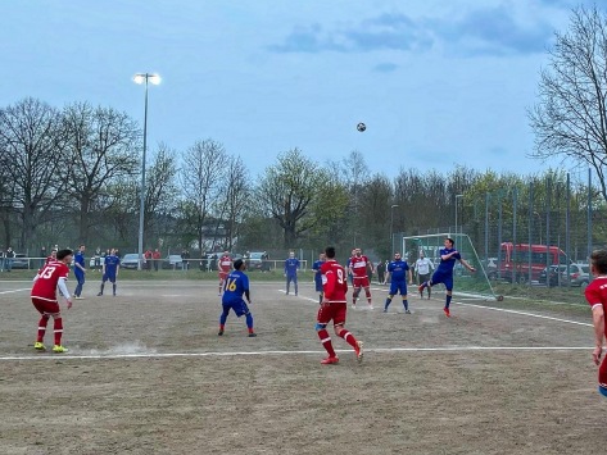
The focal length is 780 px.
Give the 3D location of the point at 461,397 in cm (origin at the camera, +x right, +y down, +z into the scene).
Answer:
(184, 199, 901)

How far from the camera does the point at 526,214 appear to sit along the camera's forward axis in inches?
1182

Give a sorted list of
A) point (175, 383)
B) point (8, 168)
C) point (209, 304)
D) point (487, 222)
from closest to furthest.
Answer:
point (175, 383), point (209, 304), point (487, 222), point (8, 168)

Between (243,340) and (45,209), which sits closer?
(243,340)

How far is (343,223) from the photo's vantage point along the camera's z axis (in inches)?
2917

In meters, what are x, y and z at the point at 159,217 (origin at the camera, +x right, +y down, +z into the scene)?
(-12.52, -0.90, 68.35)

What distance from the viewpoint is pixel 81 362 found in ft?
39.7

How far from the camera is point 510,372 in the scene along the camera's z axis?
1089 centimetres

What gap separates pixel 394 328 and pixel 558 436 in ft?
34.5

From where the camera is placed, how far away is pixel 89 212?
64.6 meters

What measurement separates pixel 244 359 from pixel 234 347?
1.59 meters

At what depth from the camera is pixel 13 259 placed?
191 ft

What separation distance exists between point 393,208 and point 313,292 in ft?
118

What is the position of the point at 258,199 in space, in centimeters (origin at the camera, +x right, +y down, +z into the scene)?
(-415, -261, 7219)

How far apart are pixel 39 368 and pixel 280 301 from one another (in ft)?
57.9

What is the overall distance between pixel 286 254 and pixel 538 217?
37966 mm

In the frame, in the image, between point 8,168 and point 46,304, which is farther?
point 8,168

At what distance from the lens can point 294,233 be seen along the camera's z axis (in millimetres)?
73098

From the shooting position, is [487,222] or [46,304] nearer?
[46,304]

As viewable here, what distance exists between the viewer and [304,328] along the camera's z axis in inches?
690

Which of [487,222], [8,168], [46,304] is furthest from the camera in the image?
[8,168]

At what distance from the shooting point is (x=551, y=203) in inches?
1110

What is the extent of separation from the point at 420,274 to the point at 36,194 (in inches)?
1581
